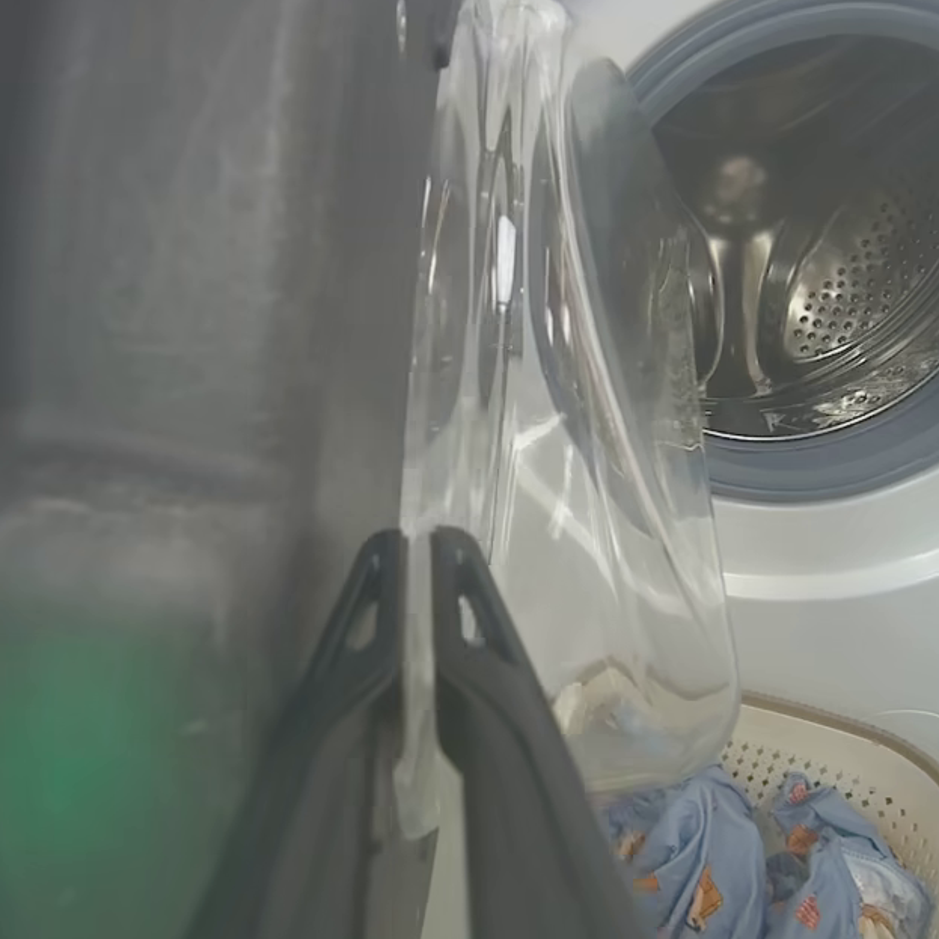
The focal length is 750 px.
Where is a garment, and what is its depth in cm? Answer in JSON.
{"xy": [852, 909], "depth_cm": 47.0}
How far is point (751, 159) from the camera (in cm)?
45.0
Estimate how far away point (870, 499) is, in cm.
52.9
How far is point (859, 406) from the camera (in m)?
0.51
